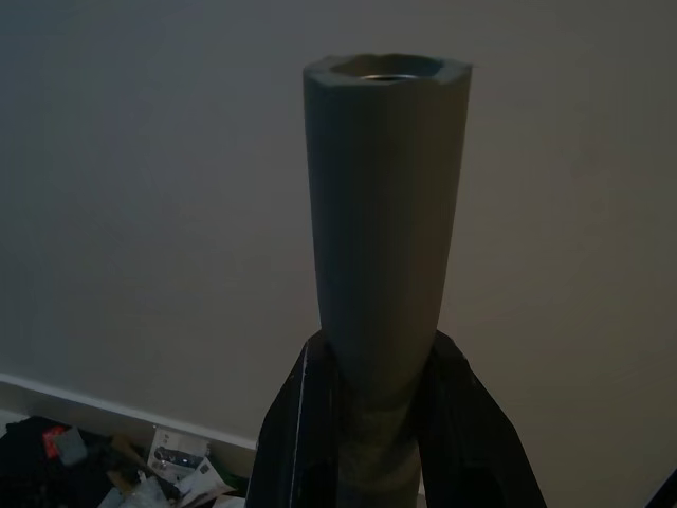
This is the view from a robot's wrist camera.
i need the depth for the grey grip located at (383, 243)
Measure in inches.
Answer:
The grey grip located at (383, 243) sits about 2.5 in away.
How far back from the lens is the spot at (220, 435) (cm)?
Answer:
It's about 80.0 cm away.
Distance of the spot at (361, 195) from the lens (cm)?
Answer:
It's 6.0 cm away.
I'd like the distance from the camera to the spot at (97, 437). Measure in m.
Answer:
About 0.852 m.
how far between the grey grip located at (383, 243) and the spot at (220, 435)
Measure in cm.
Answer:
It's about 84.6 cm.
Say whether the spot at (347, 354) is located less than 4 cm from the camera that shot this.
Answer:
no
